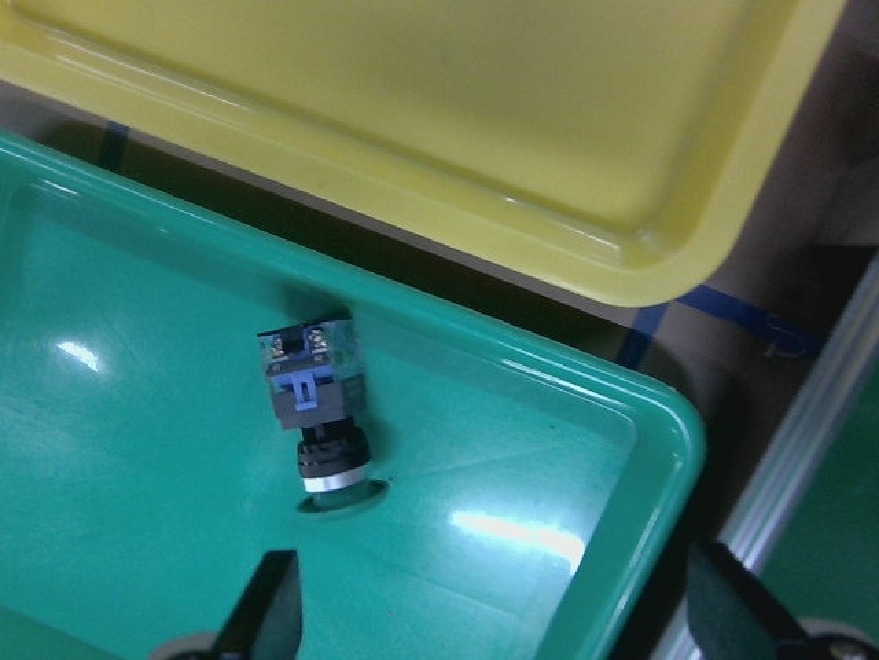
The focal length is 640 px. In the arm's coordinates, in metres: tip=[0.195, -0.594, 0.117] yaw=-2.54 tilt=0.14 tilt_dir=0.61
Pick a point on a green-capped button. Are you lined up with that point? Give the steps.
Green-capped button: pixel (317, 411)
Where the gripper would land: (506, 434)
Error right in the picture: about -0.070 m
Error up in the picture: about 0.018 m
Picture right, in the arm's axes = (cos(yaw), sin(yaw)) = (cos(-2.54), sin(-2.54)) = (-0.824, -0.566)
Picture up, in the arm's axes = (-sin(yaw), cos(yaw)) = (0.566, -0.824)
Move = error right * picture right + error up * picture up = -0.070 * (-0.824, -0.566) + 0.018 * (0.566, -0.824) = (0.068, 0.025) m
Goal = tip + move = (0.195, -0.594) + (0.068, 0.025) = (0.263, -0.569) m
Length of the move = sqrt(0.068^2 + 0.025^2) = 0.072 m
Lined up (within 0.02 m)? 0.072 >= 0.02, so no
